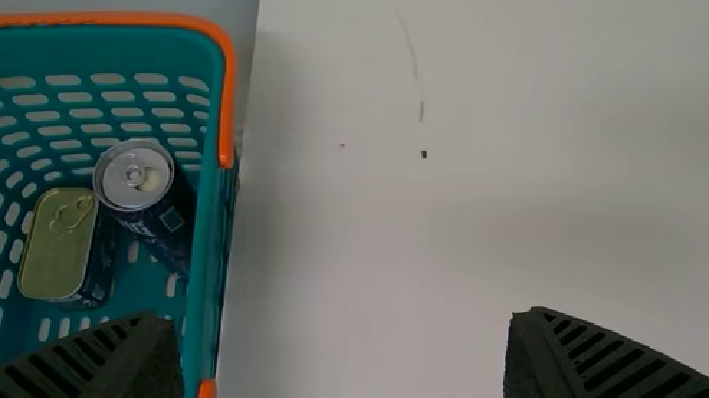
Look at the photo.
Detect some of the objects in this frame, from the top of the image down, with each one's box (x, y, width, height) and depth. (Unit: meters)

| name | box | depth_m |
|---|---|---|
| dark blue soda can | [93, 139, 103, 140] | 0.370 |
| rectangular tin can | [17, 187, 101, 122] | 0.463 |

